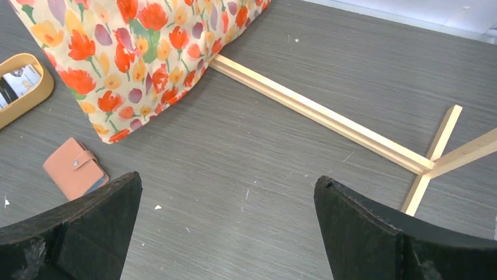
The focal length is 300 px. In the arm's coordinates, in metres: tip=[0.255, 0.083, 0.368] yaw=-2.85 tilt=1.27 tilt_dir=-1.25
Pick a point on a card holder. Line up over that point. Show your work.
Card holder: pixel (76, 173)
Spot straight below the gripper: (245, 240)
Error right in the picture: about -0.288 m
Error up in the picture: about 0.108 m
Picture right, in the arm's axes = (cos(yaw), sin(yaw)) = (cos(-2.85), sin(-2.85)) = (-0.958, -0.287)
Picture up, in the arm's axes = (-sin(yaw), cos(yaw)) = (0.287, -0.958)
Move = error right * picture right + error up * picture up = -0.288 * (-0.958, -0.287) + 0.108 * (0.287, -0.958) = (0.307, -0.021) m
New position = tip + move = (0.255, 0.083) + (0.307, -0.021) = (0.562, 0.062) m
Length of the move = sqrt(0.307^2 + (-0.021)^2) = 0.308 m
Lined up to begin with (within 0.02 m)? 0.308 >= 0.02, so no
